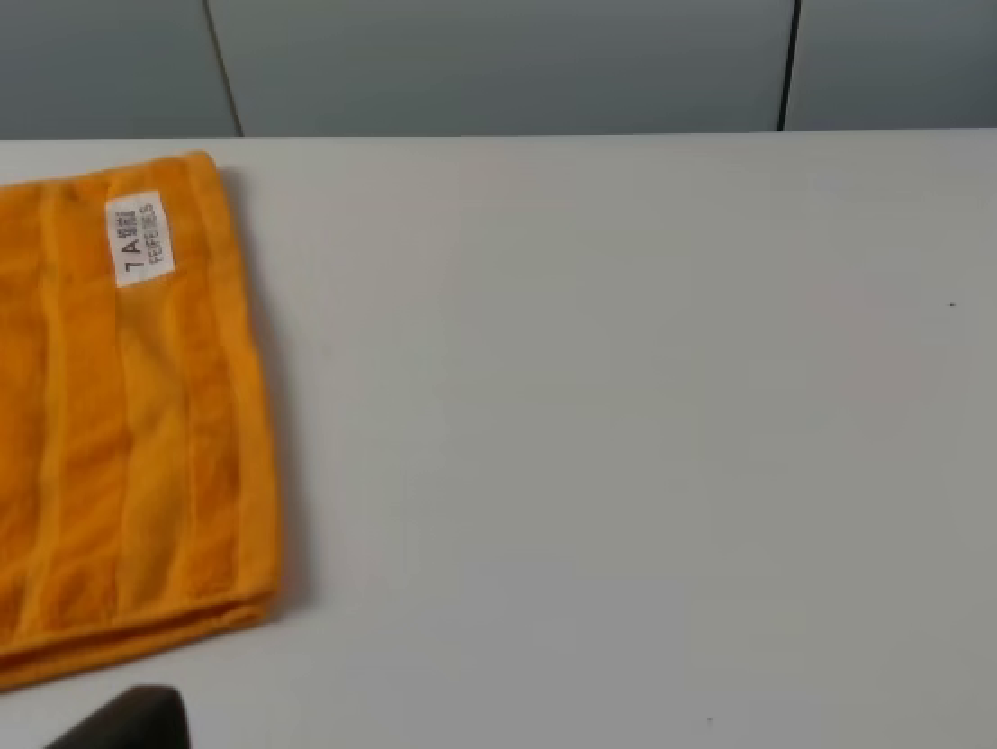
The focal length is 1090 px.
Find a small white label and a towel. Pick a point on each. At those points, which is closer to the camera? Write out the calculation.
Small white label: at (137, 224), depth ≈ 56.4 cm
Towel: at (141, 514), depth ≈ 44.6 cm
Comparison: 44.6 < 56.4
Answer: towel
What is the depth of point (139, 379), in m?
0.494
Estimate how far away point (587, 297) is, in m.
0.541
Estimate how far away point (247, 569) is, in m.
0.428
